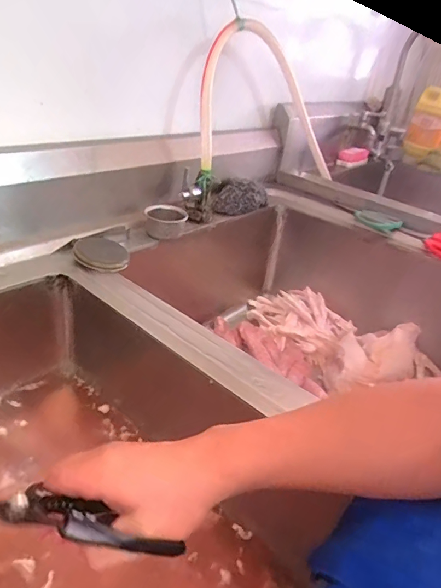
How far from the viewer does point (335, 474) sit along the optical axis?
321mm

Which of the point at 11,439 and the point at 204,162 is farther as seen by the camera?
the point at 204,162

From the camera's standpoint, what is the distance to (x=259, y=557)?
46.1 cm

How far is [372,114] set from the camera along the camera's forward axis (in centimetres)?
132.9

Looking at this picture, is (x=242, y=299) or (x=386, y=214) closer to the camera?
(x=386, y=214)

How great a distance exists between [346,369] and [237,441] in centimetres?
56.3

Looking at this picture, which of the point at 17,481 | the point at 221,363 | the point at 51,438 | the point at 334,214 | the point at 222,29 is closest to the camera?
the point at 221,363

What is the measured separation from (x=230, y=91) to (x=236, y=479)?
90.2cm

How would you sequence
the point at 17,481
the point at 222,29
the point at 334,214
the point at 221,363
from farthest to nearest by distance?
1. the point at 334,214
2. the point at 222,29
3. the point at 17,481
4. the point at 221,363

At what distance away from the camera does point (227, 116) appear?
107.3 centimetres

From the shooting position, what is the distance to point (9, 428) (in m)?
0.589

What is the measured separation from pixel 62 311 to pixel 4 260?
0.109m

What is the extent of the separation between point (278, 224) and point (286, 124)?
23.5 cm

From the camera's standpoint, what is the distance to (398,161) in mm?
1454

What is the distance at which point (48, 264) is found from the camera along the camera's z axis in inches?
24.57

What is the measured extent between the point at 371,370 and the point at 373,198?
0.401 m

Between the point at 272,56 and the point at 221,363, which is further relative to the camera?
the point at 272,56

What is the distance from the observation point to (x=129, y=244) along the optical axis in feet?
2.383

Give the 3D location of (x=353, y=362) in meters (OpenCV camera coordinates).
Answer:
(0.268, 0.137, 0.852)

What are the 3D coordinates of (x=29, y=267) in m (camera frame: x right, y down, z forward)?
(-0.278, -0.038, 0.616)

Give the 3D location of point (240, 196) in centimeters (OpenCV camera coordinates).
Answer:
(4.3, -20.8, 90.7)

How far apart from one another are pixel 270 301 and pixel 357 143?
24.76 inches

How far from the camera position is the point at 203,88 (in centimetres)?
76.7
